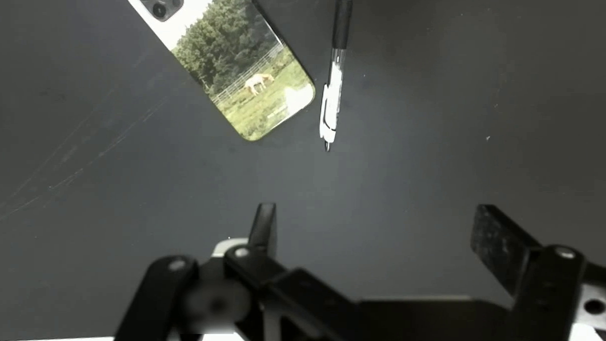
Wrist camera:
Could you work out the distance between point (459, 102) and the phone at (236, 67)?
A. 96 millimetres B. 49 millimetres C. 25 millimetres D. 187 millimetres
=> D. 187 millimetres
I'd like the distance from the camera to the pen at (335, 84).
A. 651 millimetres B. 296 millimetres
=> B. 296 millimetres
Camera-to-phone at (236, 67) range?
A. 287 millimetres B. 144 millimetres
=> A. 287 millimetres
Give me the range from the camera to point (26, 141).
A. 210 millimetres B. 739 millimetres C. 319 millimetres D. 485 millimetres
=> C. 319 millimetres
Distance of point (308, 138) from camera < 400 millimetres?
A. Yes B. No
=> A. Yes
